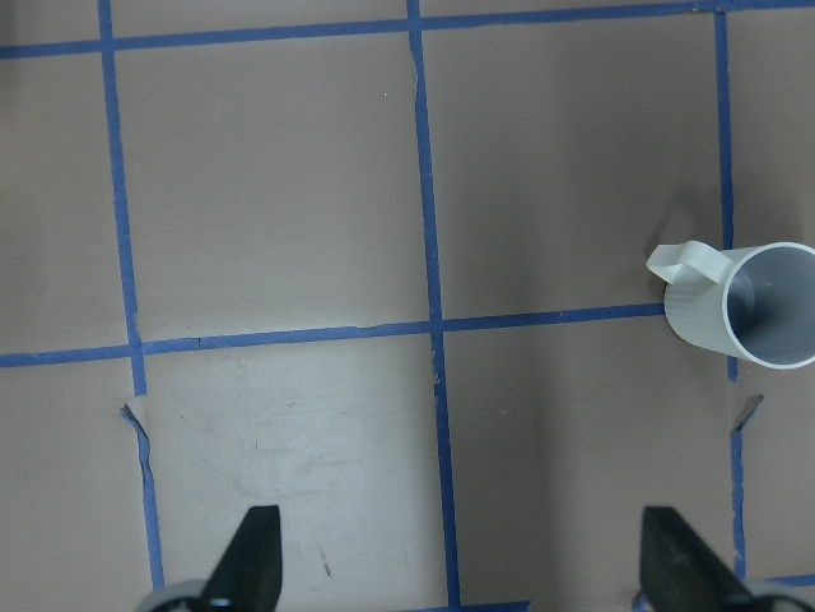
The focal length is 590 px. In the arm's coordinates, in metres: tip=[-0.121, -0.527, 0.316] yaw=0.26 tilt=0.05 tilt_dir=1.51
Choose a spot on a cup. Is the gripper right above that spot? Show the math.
Cup: pixel (740, 302)
Going straight down, the gripper lands at: (420, 358)
Offset right in the picture ≈ 0.261 m
Offset up in the picture ≈ 0.041 m
Picture right, in the arm's axes = (cos(yaw), sin(yaw)) = (cos(0.26), sin(0.26)) = (0.966, 0.257)
Picture up, in the arm's axes = (-sin(yaw), cos(yaw)) = (-0.257, 0.966)
Move = offset right × picture right + offset up × picture up = 0.261 × (0.966, 0.257) + 0.041 × (-0.257, 0.966) = (0.242, 0.107) m
Target = tip + move = (-0.121, -0.527) + (0.242, 0.107) = (0.121, -0.420) m
Distance to move = √(0.242² + 0.107²) = 0.265 m
Lined up (within 0.02 m)? 0.265 ≥ 0.02, so no
